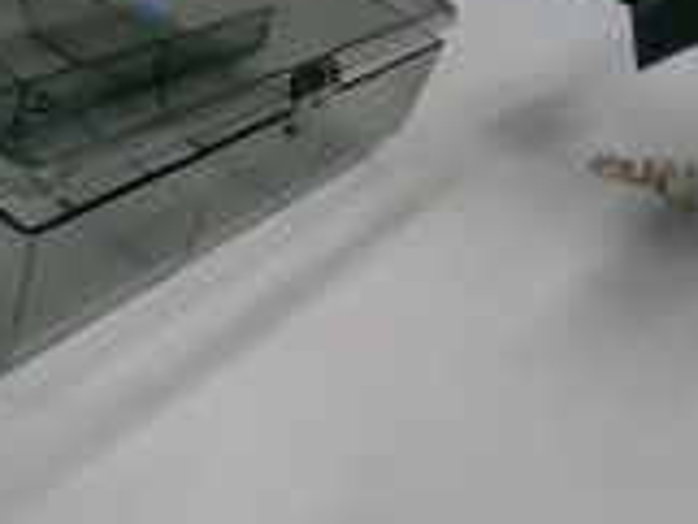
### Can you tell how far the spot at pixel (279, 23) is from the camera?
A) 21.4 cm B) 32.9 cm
B

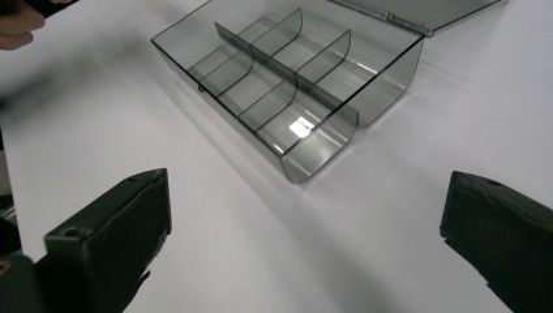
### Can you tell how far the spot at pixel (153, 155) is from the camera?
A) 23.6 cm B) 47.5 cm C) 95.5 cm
A

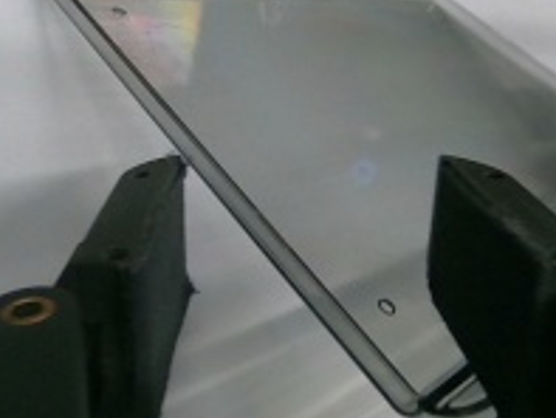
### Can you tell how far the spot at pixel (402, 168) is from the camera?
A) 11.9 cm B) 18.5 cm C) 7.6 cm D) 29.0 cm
B

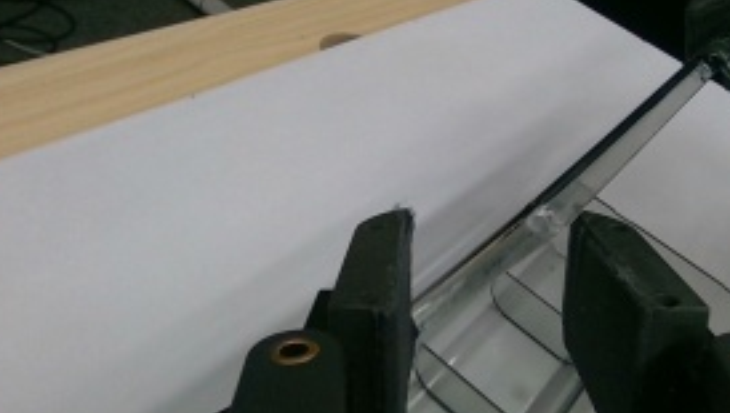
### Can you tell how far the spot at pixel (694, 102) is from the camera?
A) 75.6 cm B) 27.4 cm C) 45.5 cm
C

